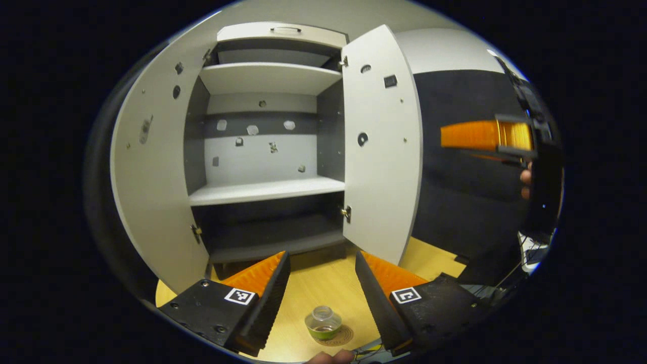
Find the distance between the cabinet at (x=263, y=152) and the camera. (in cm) Approx. 62.2 centimetres.
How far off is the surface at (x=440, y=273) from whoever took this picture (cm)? Approx. 38.7 centimetres.
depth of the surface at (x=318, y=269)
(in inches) Approx. 19.6 inches.
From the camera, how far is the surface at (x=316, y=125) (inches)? Approx. 27.1 inches.
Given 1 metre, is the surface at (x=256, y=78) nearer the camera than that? Yes.
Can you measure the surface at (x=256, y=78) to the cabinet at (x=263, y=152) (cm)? Approx. 34.5 centimetres.
